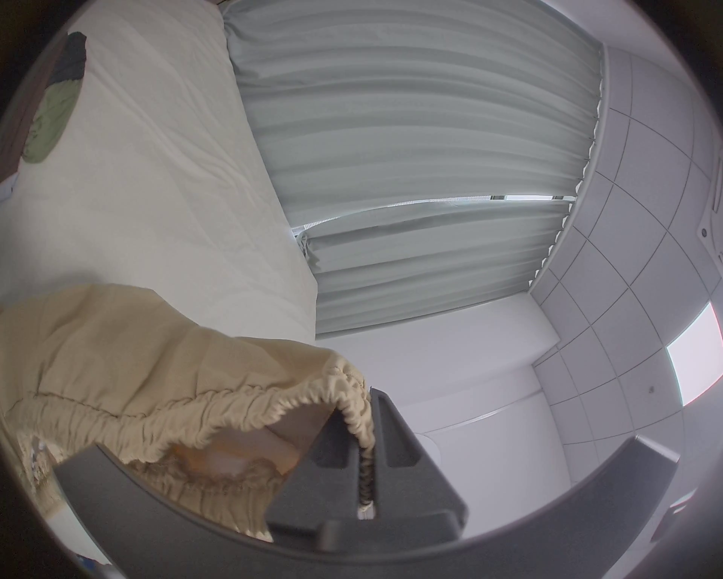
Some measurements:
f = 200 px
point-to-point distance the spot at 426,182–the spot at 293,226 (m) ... 0.91
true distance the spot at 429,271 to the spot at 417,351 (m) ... 0.89
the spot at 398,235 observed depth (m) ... 1.33
